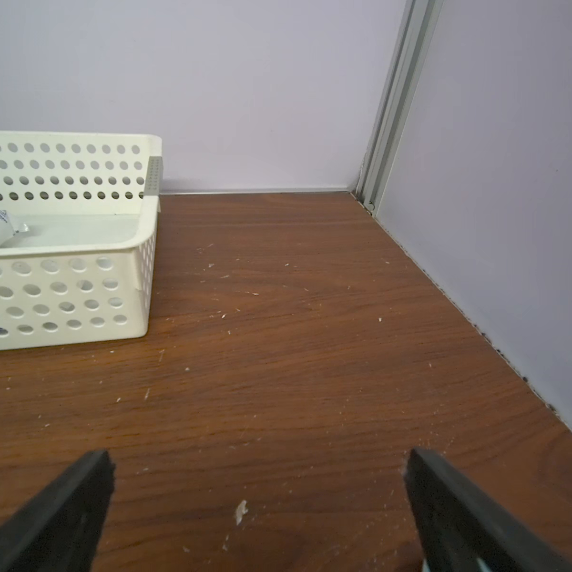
Q: Does the extended centerline of the gripper come within 50 millimetres of the white perforated basket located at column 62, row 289? Reply YES or NO.
A: NO
Q: In gripper-forward terms, how far away is the white perforated basket from the tips, in millimetres?
A: approx. 120 millimetres
